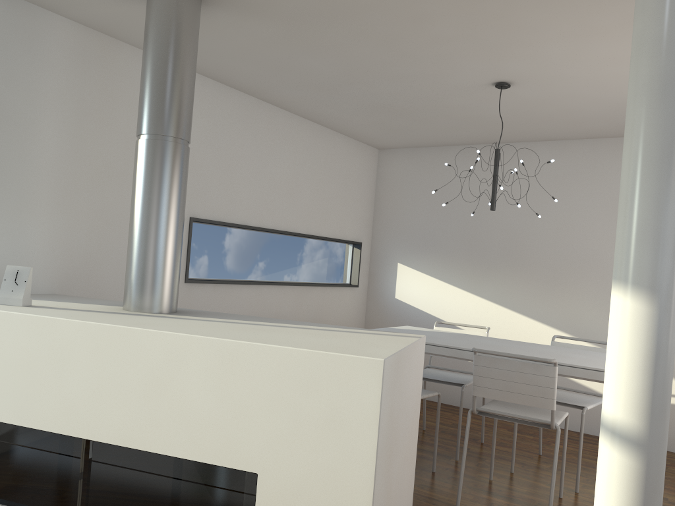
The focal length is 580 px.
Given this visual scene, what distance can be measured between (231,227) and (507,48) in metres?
2.10

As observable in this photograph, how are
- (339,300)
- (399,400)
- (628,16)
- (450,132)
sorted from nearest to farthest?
1. (399,400)
2. (628,16)
3. (450,132)
4. (339,300)

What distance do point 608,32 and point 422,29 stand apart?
799mm

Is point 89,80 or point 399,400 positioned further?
point 89,80

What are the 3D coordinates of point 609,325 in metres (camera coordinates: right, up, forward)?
(0.67, -0.14, 1.44)

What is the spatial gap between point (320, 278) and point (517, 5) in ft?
9.69

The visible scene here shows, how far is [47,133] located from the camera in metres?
2.82

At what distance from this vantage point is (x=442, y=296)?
500 cm

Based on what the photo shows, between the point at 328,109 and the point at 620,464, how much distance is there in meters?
3.28

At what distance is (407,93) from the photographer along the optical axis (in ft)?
11.9

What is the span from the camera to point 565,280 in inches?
175

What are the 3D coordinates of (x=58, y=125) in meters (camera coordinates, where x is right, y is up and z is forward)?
(-1.37, 0.70, 2.86)

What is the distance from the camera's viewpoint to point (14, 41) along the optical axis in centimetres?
267

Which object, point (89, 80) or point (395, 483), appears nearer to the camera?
point (395, 483)

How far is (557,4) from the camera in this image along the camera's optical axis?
232 centimetres

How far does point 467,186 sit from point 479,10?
2.58 m

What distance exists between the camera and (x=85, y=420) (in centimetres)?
194

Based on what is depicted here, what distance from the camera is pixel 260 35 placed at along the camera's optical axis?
9.49ft

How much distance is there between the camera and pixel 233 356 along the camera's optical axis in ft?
5.86

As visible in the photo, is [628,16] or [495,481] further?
[495,481]

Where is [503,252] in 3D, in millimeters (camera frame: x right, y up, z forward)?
(1342, 127, 4730)

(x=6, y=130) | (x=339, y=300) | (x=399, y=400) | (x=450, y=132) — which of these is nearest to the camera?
(x=399, y=400)

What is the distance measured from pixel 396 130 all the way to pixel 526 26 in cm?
211
